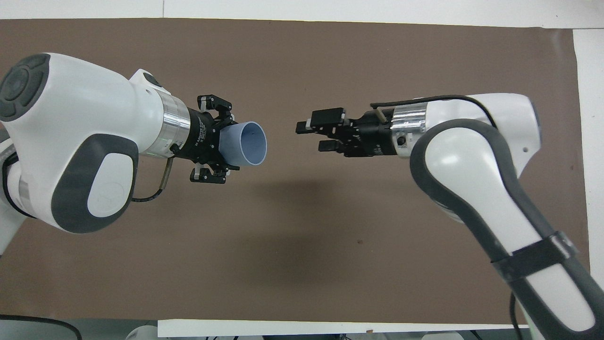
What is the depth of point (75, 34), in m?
0.884
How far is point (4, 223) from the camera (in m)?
0.365
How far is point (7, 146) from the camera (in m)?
0.340
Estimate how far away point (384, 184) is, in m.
0.848
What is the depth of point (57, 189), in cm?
30.1
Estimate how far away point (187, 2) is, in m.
0.890
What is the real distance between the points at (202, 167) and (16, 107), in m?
0.257
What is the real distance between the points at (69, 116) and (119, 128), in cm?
4.9
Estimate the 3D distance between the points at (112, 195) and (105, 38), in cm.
75.3
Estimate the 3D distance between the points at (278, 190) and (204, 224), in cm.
21.3
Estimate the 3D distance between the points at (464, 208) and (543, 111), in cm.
76.0
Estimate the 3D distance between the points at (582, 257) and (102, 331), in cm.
193.9
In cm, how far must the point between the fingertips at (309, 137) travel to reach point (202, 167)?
20.7
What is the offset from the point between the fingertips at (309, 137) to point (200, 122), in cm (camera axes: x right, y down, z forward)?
-16.0, -0.6, -15.1
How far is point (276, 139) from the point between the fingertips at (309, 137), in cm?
26.4
